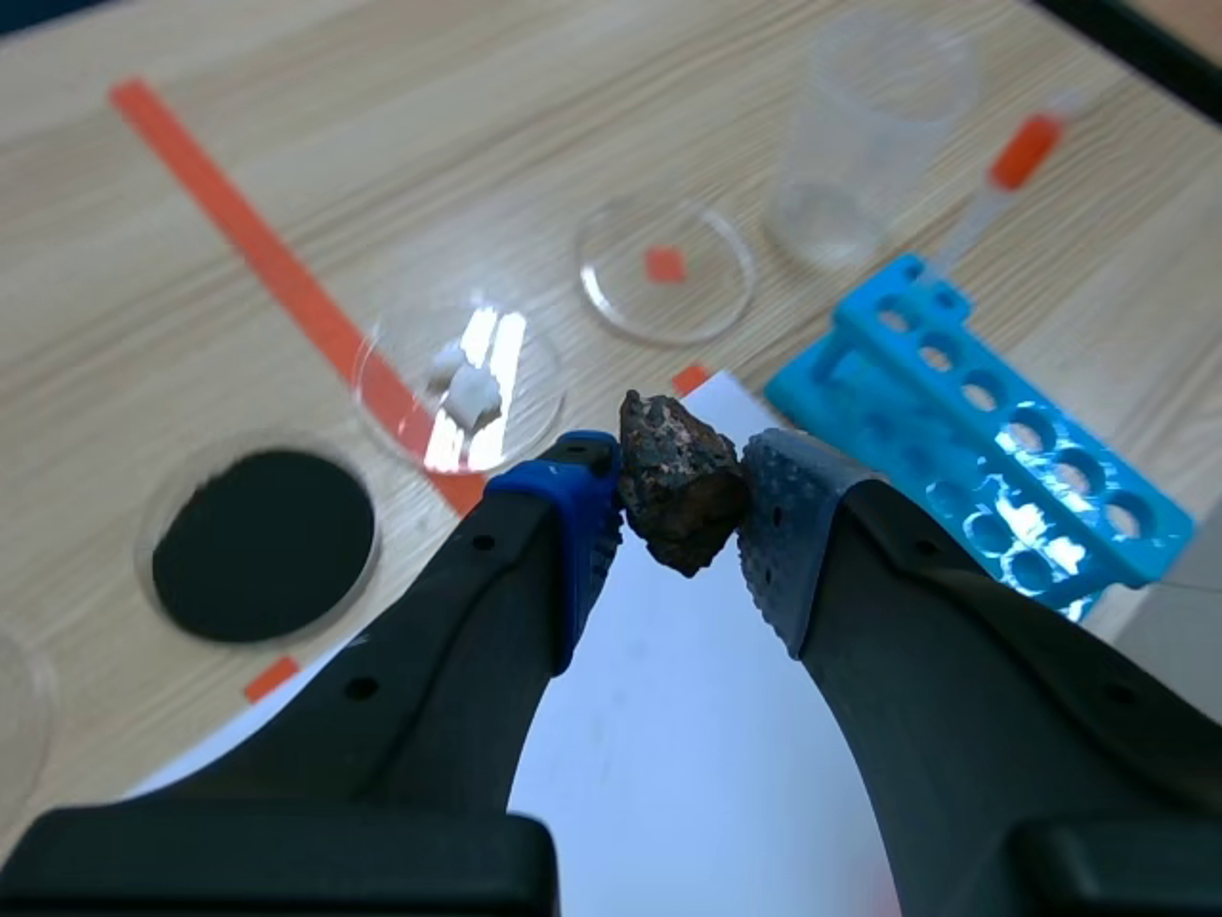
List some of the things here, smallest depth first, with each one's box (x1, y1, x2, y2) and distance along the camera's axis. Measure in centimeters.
clear petri dish: [0, 632, 53, 831]; 26.3 cm
white paper sheet: [132, 374, 895, 917]; 27.3 cm
blue test tube rack: [766, 254, 1193, 621]; 28.3 cm
black powder: [151, 449, 374, 644]; 29.4 cm
clear petri dish: [134, 430, 382, 650]; 29.8 cm
white stone: [443, 365, 502, 434]; 32.3 cm
white stone: [428, 340, 470, 392]; 32.8 cm
clear petri dish: [353, 296, 565, 474]; 33.2 cm
clear plastic cup: [768, 11, 978, 267]; 36.7 cm
clear petri dish: [577, 195, 756, 346]; 38.0 cm

